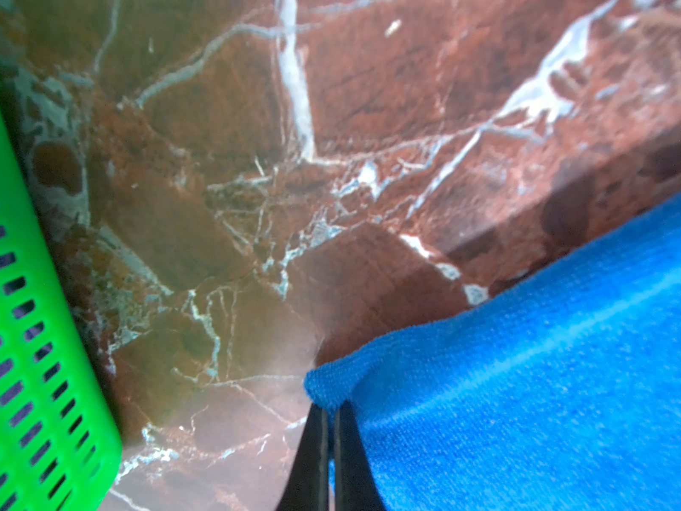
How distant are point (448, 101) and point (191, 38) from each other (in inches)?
2.52

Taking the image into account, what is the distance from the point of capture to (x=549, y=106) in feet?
0.200

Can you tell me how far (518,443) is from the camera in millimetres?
88

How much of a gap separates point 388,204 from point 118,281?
9.8 cm

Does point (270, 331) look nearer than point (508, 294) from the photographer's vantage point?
No

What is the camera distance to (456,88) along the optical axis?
0.063 meters

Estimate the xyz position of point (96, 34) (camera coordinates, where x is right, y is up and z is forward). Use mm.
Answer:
(-65, 55, 74)

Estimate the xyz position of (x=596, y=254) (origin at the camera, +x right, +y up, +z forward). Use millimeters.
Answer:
(58, 0, 67)

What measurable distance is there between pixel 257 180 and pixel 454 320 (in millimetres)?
65

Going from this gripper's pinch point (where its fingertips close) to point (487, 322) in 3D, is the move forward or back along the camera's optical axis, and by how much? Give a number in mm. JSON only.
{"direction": "back", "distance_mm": 19}

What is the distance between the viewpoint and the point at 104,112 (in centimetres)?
8.1

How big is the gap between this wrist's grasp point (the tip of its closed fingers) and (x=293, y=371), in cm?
1.9

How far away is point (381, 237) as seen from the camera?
0.077m

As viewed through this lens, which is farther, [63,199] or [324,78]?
[63,199]

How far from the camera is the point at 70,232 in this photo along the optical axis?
0.098 metres

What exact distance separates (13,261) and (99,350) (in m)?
0.048

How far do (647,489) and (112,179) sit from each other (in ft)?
0.598

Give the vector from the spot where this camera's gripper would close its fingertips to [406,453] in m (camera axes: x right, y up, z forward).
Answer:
(0.025, -0.011, 0.002)

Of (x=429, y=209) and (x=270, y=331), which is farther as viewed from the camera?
(x=270, y=331)

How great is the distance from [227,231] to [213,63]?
4.1cm

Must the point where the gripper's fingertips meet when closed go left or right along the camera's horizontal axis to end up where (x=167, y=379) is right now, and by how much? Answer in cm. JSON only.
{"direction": "left", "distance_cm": 6.6}

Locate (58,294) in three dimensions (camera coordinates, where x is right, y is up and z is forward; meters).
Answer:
(-0.096, -0.013, 0.096)

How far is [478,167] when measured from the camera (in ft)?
0.221

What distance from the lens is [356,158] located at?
0.072 m

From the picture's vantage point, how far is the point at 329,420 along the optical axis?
86mm
